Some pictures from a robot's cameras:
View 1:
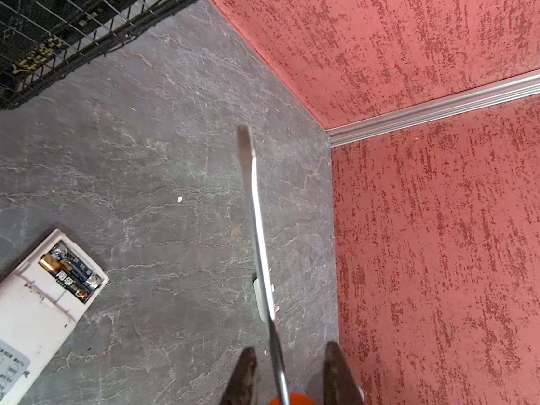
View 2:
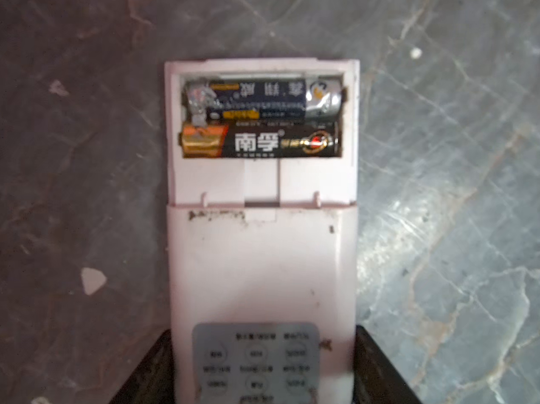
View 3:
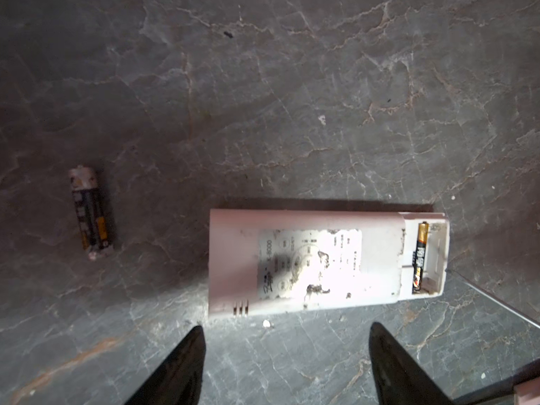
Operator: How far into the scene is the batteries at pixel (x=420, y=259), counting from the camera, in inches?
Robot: 5.8 inches.
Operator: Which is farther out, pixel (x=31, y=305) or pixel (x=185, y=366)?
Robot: Pixel (x=31, y=305).
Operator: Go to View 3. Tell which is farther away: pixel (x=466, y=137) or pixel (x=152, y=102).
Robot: Pixel (x=466, y=137).
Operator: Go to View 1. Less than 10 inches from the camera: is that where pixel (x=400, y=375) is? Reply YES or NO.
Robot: NO.
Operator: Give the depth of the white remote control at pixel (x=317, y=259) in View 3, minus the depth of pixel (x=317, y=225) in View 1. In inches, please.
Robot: -20.9 inches.
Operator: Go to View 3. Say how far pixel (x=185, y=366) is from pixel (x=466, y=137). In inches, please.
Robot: 8.2 inches.
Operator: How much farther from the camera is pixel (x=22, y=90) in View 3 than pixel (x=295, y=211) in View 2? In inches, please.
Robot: 1.6 inches.
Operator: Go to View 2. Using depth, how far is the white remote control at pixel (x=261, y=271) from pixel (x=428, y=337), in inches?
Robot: 2.6 inches.
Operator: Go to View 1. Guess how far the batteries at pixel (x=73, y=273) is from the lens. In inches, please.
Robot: 10.0 inches.
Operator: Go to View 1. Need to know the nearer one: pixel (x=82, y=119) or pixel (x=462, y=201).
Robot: Pixel (x=82, y=119).
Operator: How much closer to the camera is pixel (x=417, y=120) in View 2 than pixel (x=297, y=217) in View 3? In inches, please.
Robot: 1.6 inches.
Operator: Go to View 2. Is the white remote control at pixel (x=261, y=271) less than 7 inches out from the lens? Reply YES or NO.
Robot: YES.
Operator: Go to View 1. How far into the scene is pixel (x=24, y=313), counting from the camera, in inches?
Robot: 8.7 inches.
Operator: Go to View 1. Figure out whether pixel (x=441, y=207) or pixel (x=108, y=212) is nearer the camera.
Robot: Pixel (x=108, y=212).
